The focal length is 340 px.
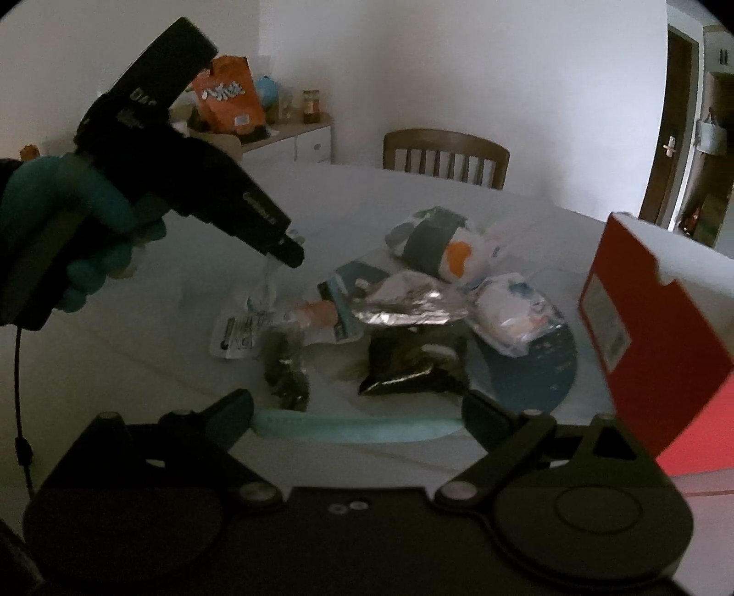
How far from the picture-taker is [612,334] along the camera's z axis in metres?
0.22

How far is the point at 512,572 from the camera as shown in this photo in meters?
0.04

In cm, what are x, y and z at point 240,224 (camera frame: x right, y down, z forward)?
(-7.4, -5.6, 18.8)

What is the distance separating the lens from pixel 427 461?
0.18 meters

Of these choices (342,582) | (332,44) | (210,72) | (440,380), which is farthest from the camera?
(332,44)

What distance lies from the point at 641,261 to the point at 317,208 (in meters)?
0.39

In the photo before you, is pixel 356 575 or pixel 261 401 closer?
pixel 356 575

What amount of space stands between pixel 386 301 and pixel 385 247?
0.15 metres

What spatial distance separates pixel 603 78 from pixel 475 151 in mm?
514

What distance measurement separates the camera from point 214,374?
0.22 metres

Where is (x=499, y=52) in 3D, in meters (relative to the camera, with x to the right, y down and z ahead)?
(0.393, -0.787, 0.732)

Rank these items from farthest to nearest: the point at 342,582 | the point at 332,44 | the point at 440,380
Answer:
the point at 332,44
the point at 440,380
the point at 342,582

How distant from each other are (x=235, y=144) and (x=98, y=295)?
47.4 cm

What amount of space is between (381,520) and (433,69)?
113.7cm

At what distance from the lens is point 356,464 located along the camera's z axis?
17.7cm

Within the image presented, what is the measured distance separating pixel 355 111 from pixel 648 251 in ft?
3.46

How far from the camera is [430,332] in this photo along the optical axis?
22.2 cm

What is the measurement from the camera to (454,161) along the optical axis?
101.1cm

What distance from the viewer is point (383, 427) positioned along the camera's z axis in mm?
122

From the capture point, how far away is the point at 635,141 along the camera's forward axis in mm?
719

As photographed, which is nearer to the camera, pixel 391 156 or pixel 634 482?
pixel 634 482

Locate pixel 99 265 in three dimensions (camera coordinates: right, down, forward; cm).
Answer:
(-14.7, -2.9, 14.6)

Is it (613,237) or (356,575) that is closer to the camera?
(356,575)
